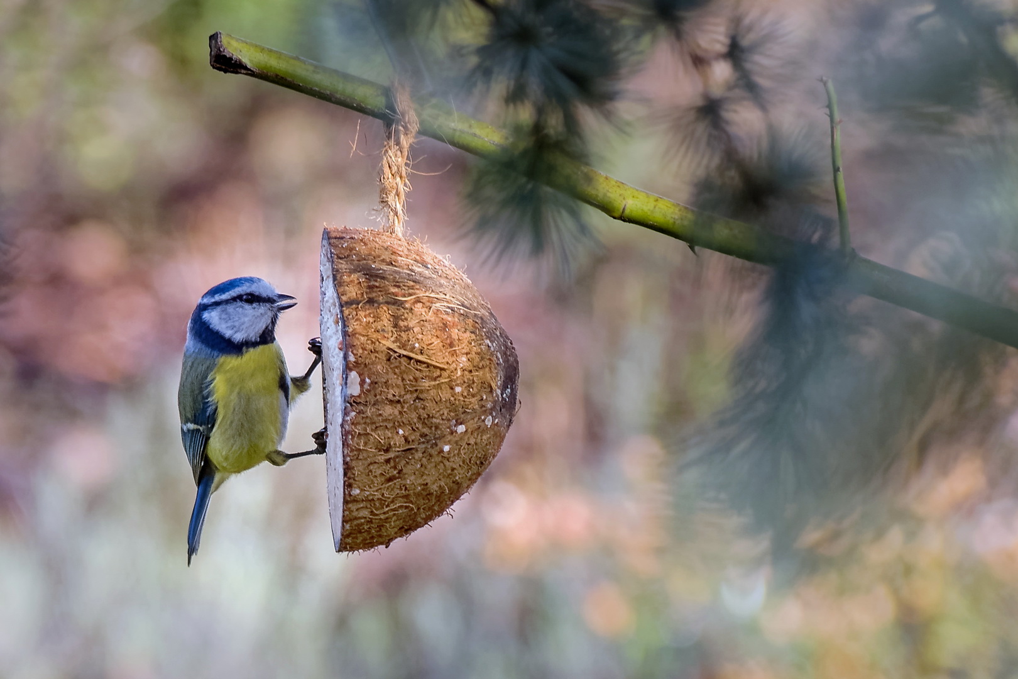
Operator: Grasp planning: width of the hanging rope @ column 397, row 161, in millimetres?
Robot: 9
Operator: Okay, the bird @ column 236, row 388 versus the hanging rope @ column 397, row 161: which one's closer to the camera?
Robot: hanging rope
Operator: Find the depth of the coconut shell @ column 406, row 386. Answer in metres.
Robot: 0.308
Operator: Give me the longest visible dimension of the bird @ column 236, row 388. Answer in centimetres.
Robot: 12.8
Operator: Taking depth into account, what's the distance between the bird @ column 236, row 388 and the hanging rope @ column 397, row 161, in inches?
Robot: 5.7
